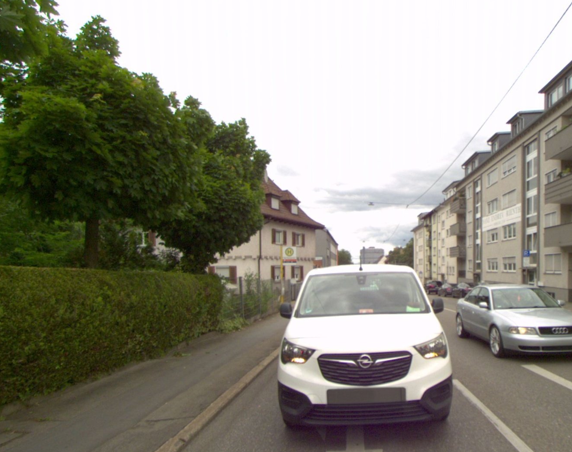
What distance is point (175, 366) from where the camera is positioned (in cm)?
775

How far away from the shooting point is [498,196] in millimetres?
33434

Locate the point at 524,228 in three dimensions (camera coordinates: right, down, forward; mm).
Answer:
(18354, -43, 27464)

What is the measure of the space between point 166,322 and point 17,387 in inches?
129

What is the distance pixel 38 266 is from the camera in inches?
408

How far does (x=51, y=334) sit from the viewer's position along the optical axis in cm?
525

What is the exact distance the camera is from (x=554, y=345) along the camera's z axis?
6170mm

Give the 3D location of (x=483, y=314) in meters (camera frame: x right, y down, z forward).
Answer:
(4.22, 1.83, 7.56)

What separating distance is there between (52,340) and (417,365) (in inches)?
172

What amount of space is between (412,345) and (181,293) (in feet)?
20.7

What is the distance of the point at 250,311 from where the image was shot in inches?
584

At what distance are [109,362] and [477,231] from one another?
40.5 m

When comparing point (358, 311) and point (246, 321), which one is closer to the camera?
point (358, 311)

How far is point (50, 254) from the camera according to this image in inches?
487

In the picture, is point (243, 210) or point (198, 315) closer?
point (198, 315)

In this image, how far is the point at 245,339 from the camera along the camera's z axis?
37.0 feet

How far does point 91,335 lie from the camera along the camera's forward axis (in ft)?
19.4

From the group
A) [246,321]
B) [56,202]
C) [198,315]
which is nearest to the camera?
[56,202]

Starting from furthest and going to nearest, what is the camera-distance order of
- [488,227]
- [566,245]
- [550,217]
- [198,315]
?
[488,227] > [550,217] > [566,245] > [198,315]

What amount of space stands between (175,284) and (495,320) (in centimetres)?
665

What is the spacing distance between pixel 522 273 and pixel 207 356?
90.1 feet

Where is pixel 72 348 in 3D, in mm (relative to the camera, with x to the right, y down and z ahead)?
(-2635, 1615, 5600)
